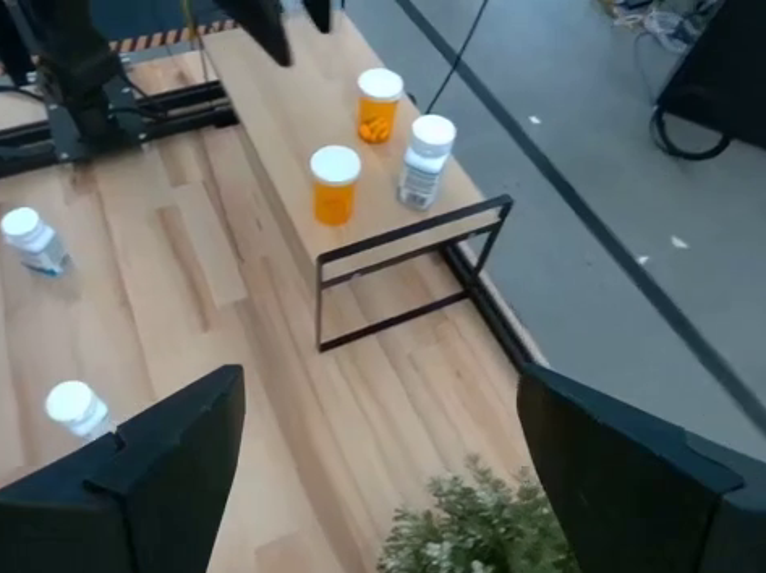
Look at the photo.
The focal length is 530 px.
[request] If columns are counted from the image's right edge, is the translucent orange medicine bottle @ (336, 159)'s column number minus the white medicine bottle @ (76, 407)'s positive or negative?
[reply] negative
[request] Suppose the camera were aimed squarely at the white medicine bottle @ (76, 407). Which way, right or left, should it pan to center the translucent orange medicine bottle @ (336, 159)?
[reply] right
